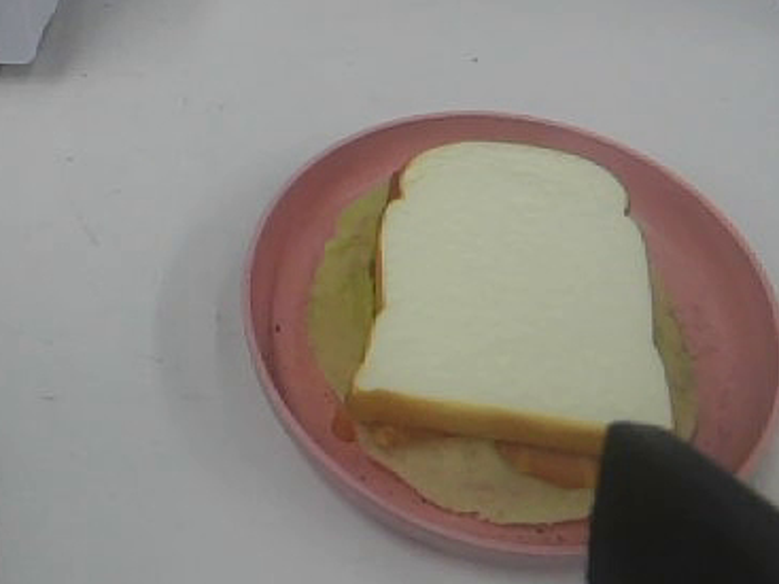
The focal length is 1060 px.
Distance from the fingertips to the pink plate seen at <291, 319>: 0.295 meters.
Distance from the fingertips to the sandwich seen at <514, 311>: 0.268 meters.
